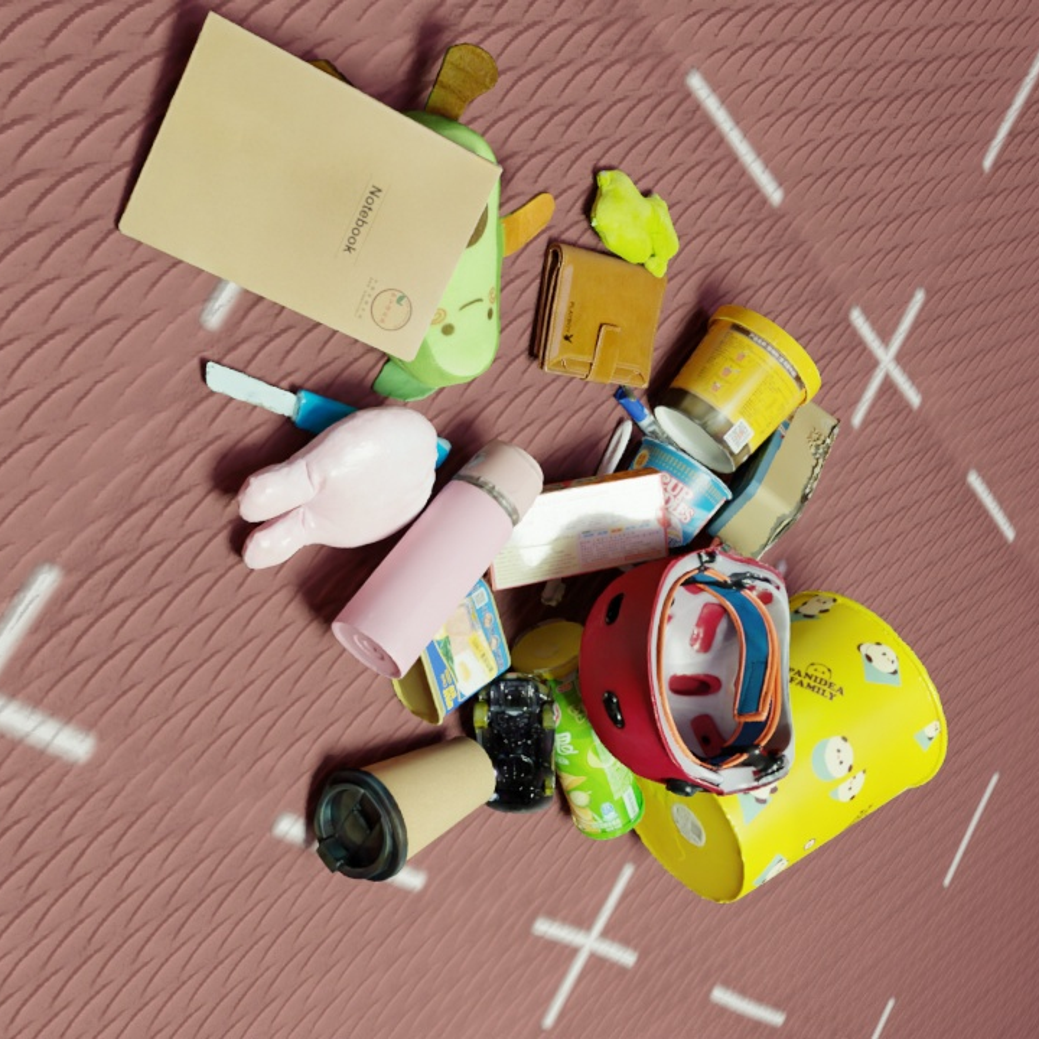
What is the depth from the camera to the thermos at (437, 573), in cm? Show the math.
Opposite edges: (527, 451), (358, 661)
Physical size across the view ~ 20.5 cm
Size in the image = sqrt((527 - 358)**2 + (661 - 451)**2) = 270 px
Focal length ~ 1320 px
Depth = focal length * physical size / size in the image = 1320 * 20.5 / 270 = 100.2 cm
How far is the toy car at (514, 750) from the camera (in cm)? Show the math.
Opposite edges: (514, 671), (514, 812)
Physical size across the view ~ 12.2 cm
Size in the image = 812 - 671 = 141 px
Depth = focal length * physical size / size in the image = 1320 * 12.2 / 141 = 114.2 cm
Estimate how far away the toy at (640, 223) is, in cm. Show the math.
Opposite edges: (594, 191), (679, 249)
Physical size across the view ~ 8.7 cm
Size in the image = sqrt((679 - 594)**2 + (249 - 191)**2) = 103 px
Depth = focal length * physical size / size in the image = 1320 * 8.7 / 103 = 111.5 cm
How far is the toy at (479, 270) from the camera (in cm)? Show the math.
Opposite edges: (468, 42), (423, 399)
Physical size across the view ~ 25.5 cm
Size in the image = sqrt((468 - 423)**2 + (399 - 42)**2) = 360 px
Depth = focal length * physical size / size in the image = 1320 * 25.5 / 360 = 93.5 cm
